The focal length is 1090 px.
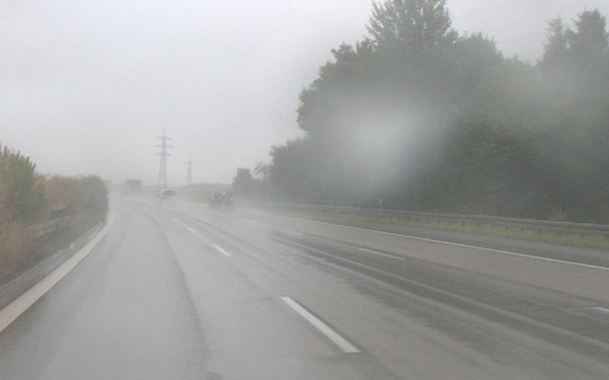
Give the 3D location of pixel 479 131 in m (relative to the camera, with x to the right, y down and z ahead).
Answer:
(10.00, -3.22, 64.25)

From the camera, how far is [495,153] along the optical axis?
199 ft

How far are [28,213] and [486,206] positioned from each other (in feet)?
146

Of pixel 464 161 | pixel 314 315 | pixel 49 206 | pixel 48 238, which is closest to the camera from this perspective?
pixel 314 315

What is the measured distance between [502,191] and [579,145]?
4.59m

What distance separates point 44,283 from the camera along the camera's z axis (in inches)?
702

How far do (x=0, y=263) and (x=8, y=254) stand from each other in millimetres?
380

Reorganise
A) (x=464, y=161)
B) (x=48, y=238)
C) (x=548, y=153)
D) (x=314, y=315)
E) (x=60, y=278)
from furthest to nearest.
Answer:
1. (x=464, y=161)
2. (x=548, y=153)
3. (x=48, y=238)
4. (x=60, y=278)
5. (x=314, y=315)

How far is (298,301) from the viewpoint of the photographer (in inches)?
624

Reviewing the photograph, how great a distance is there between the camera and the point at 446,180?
6962 cm

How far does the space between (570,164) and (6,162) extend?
40691mm

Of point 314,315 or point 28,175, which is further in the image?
point 28,175

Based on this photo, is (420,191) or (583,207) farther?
(420,191)

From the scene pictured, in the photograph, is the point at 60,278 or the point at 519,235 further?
the point at 519,235

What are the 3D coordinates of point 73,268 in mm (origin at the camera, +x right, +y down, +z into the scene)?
(-4847, 1575, 22460)

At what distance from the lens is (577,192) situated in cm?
5766

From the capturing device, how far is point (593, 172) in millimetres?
56331

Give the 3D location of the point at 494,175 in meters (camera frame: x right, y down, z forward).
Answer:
(10.56, -0.74, 62.55)

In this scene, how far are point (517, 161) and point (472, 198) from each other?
721 centimetres

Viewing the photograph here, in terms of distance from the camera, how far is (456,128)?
220 feet

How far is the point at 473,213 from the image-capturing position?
6383 centimetres

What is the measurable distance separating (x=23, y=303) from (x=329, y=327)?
4671 mm

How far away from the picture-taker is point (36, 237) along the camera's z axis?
21202mm
